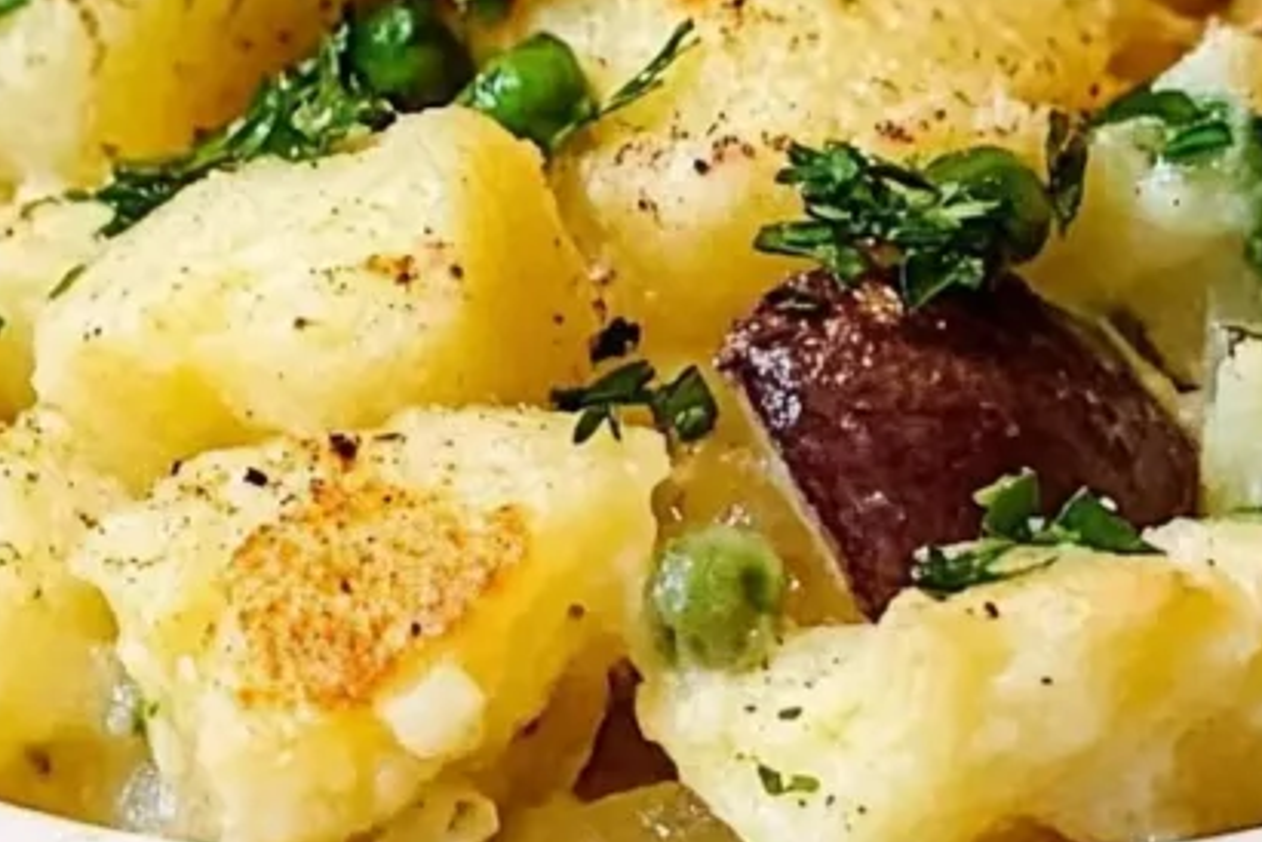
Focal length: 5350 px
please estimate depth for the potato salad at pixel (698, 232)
Roughly 32.1 cm from the viewpoint.
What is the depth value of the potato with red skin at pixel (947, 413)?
Depth: 30.7 cm.
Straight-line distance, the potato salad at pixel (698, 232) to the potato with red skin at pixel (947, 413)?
Straight line: 2.2 cm.
